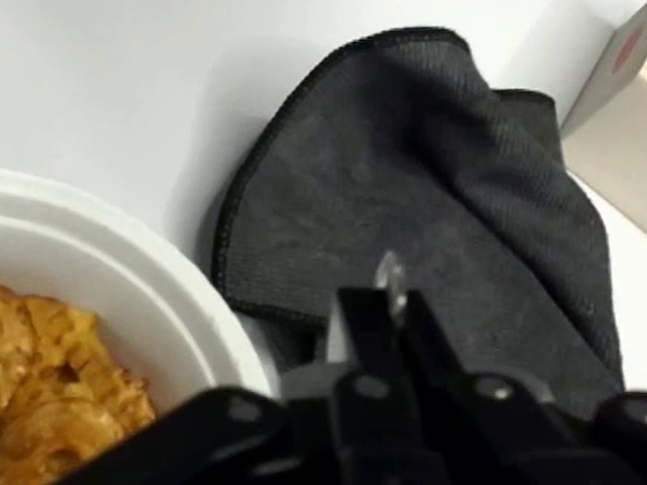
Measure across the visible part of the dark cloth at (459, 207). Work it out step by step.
Physical span: about 13.8 cm
Edges: (253, 147), (607, 250)
Span in the image = sqrt((607 - 253)^2 + (250 - 147)^2) = 369 px
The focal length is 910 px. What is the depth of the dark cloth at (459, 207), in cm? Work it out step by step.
Depth = focal length * physical span / span in the image = 910 * 13.8 / 369 = 34.0 cm
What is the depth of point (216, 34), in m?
0.393
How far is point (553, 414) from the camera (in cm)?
12.5
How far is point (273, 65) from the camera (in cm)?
39.7
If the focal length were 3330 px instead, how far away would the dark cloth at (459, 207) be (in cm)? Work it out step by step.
Depth = focal length * physical span / span in the image = 3330 * 13.8 / 369 = 124.5 cm
